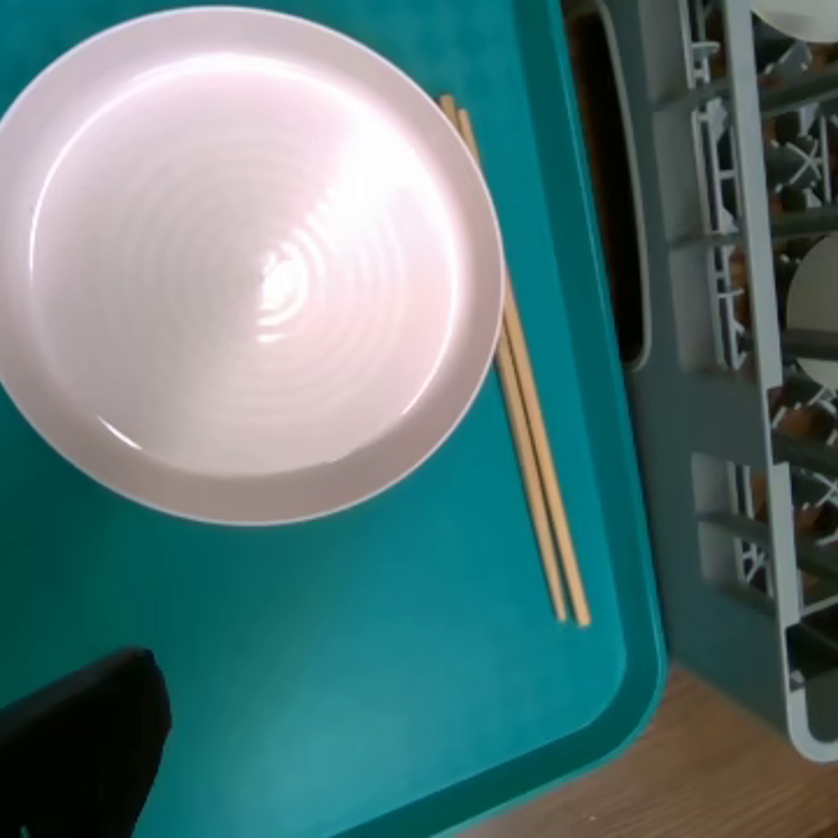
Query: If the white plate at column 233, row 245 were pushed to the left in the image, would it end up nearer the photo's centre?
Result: No.
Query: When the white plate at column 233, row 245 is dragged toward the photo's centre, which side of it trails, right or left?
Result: Left.
